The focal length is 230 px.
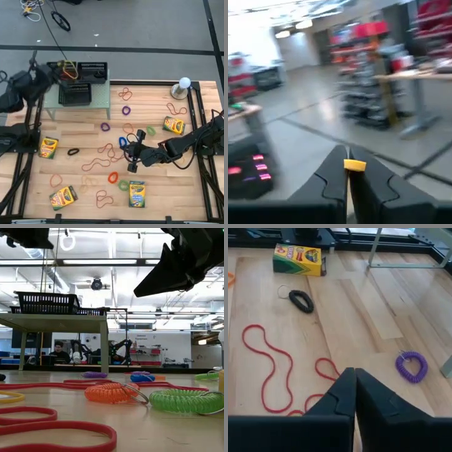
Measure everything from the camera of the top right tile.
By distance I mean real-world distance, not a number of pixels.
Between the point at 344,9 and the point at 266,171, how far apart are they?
3.85 meters

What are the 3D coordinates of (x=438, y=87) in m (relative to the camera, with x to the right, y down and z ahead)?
(1.801, -0.453, 4.323)

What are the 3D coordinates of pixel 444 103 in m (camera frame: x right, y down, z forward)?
(1.582, -0.126, 3.563)

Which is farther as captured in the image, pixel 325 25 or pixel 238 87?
pixel 325 25

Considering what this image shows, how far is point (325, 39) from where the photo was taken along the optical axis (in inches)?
193.56

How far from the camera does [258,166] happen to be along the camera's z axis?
2.33 metres

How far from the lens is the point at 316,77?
16.293 ft

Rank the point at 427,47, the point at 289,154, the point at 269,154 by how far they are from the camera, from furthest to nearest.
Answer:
the point at 289,154
the point at 427,47
the point at 269,154

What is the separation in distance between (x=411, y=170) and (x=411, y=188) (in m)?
2.30

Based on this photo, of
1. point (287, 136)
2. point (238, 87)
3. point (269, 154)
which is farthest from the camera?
point (238, 87)

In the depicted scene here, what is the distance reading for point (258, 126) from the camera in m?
2.62

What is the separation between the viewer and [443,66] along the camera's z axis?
2.33 m

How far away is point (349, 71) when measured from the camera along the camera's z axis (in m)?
3.45

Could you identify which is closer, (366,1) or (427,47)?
(427,47)

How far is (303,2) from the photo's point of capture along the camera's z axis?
15.152 ft

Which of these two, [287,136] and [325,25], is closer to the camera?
[287,136]

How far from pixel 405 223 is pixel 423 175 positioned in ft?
7.41

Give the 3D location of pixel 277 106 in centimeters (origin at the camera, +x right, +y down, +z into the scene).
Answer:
(-134.9, -11.9, 482.9)

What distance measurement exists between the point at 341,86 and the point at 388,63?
1140mm

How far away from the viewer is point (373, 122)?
10.557ft

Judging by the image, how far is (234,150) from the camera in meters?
2.31

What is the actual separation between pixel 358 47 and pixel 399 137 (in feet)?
4.28

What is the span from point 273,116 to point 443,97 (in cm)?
320.8
